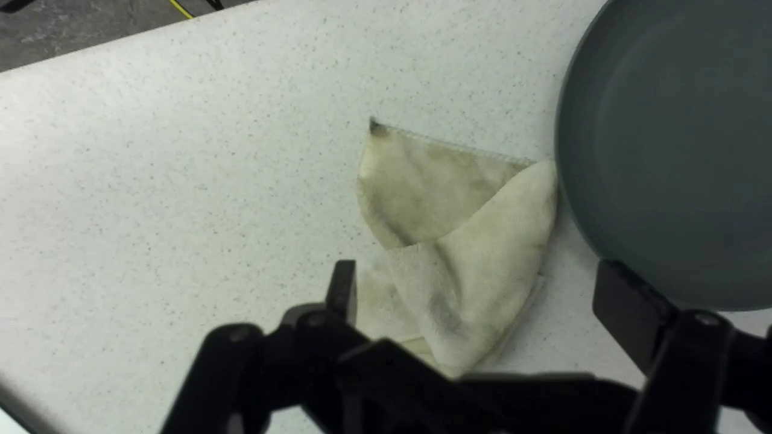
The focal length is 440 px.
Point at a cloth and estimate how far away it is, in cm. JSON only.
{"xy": [464, 253], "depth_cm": 32.0}
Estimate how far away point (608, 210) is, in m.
0.319
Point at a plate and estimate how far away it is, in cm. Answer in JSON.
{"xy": [681, 150], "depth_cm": 31.5}
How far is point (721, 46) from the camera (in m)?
0.302
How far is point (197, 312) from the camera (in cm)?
35.7
